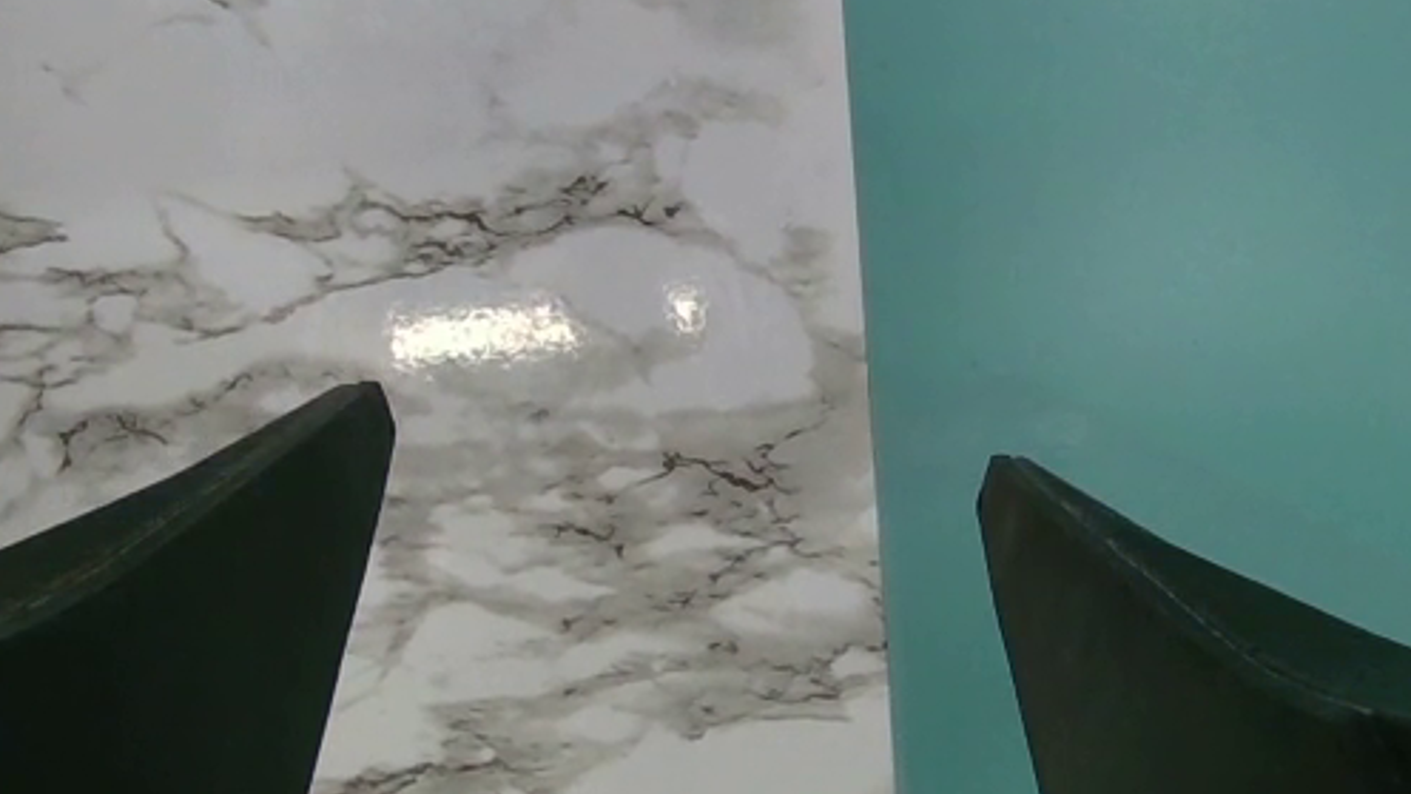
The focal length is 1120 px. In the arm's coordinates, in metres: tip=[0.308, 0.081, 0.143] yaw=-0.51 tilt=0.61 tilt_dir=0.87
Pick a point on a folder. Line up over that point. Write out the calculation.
Folder: pixel (1250, 234)
Where the gripper would land: (620, 264)
Offset right in the picture ~ 0.166 m
Offset up in the picture ~ 0.002 m
Picture right, in the arm's axes = (cos(yaw), sin(yaw)) = (cos(-0.51), sin(-0.51)) = (0.873, -0.488)
Picture up, in the arm's axes = (-sin(yaw), cos(yaw)) = (0.488, 0.873)
Move = offset right * picture right + offset up * picture up = 0.166 * (0.873, -0.488) + 0.002 * (0.488, 0.873) = (0.146, -0.079) m
New position = tip + move = (0.308, 0.081) + (0.146, -0.079) = (0.454, 0.002) m
Length of the move = sqrt(0.146**2 + (-0.079)**2) = 0.166 m
Lined up already (within 0.02 m)? 0.166 >= 0.02, so no
